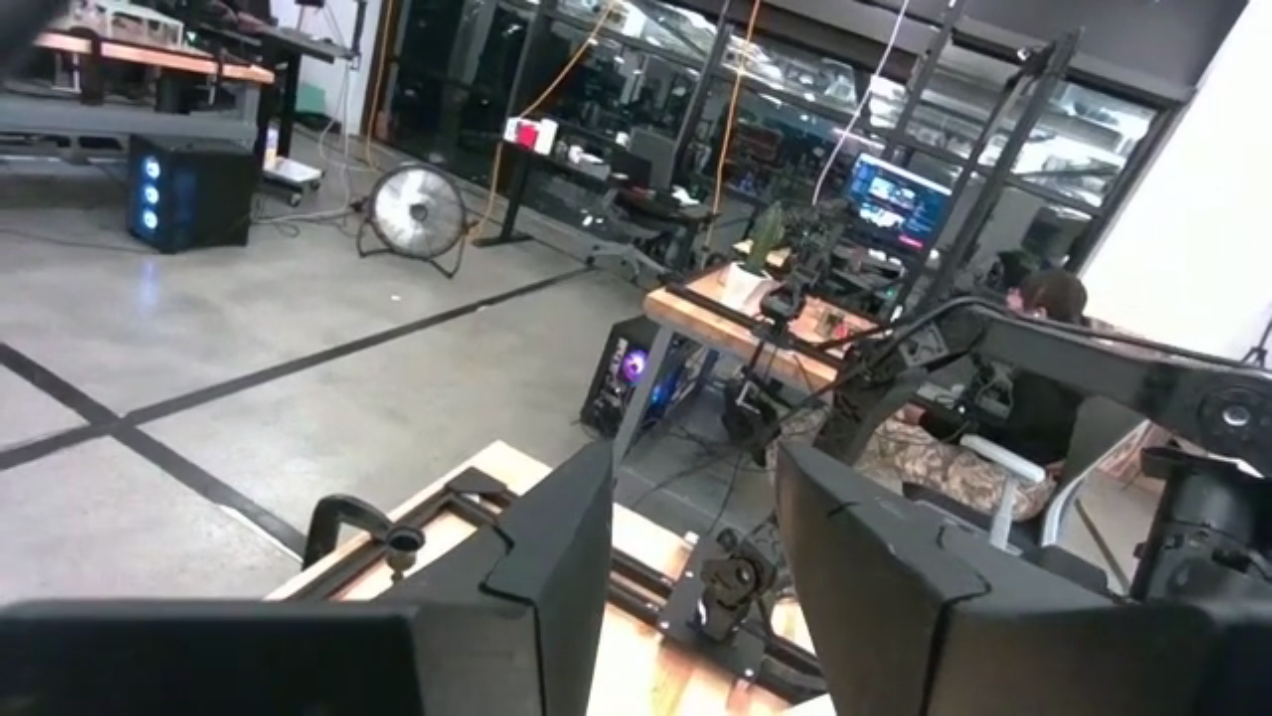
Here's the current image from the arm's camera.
Query: What's the actual width across the round fan? Use meters.
Result: 0.57 m.
Query: From this vantage point, how far off is the round fan? Use meters.
Result: 3.97 m.
